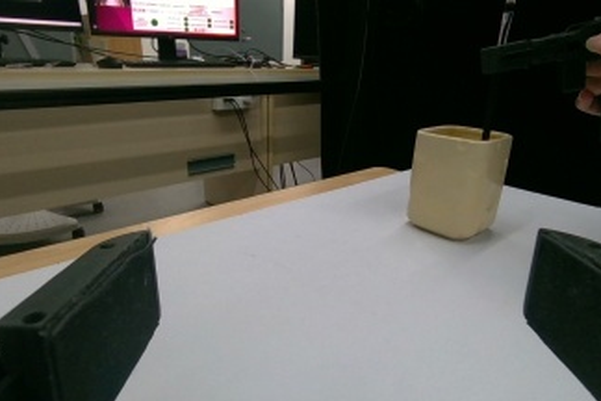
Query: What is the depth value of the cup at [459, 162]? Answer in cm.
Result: 40.3 cm.
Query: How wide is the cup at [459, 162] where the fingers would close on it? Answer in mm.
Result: 96 mm.
